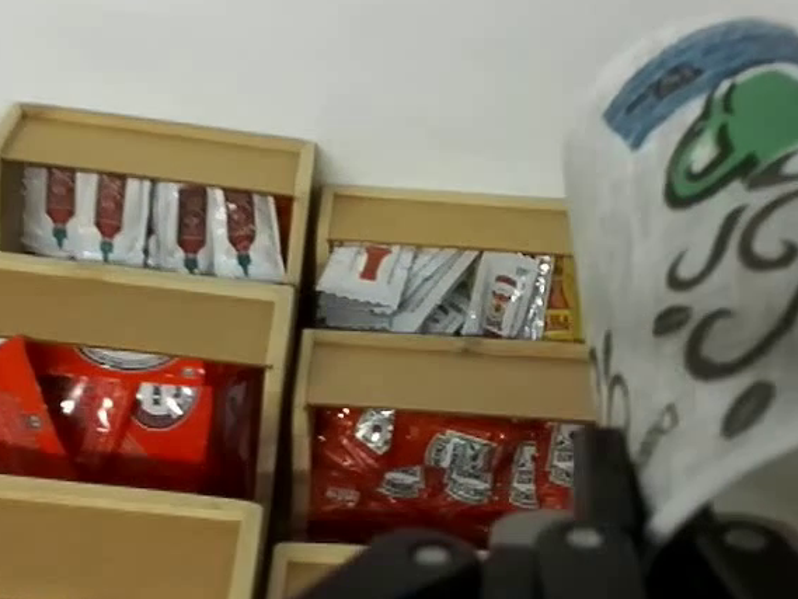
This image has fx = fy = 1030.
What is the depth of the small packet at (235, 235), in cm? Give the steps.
Actual span ≈ 3.8 cm
Endpoints: (209, 235), (278, 235)
Apparent span = 278 - 209 = 69 px
Distance = focal length × actual span / apparent span = 1030 × 3.8 / 69 = 56.7 cm
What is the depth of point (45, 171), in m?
0.552
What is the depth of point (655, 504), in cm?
13.8
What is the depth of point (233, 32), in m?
0.535
